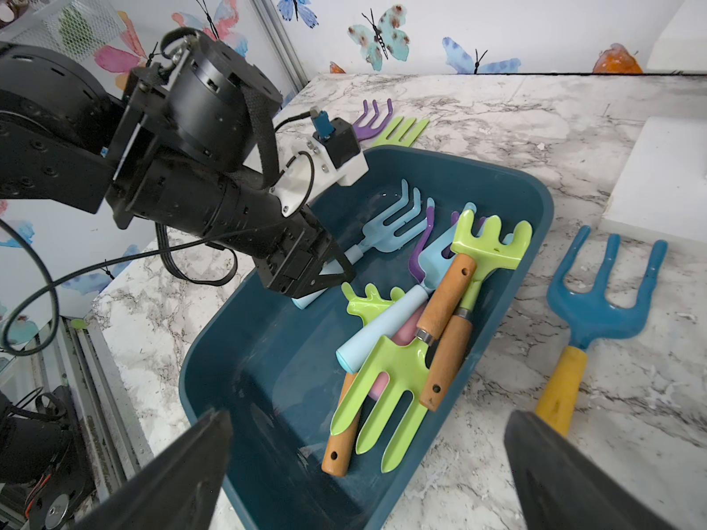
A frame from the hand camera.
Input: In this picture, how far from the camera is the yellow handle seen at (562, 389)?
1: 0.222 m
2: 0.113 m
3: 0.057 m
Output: 1
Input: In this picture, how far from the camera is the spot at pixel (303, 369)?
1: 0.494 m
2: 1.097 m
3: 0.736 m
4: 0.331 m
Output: 4
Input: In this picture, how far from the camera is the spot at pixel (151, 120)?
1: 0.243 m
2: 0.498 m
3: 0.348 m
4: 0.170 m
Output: 4
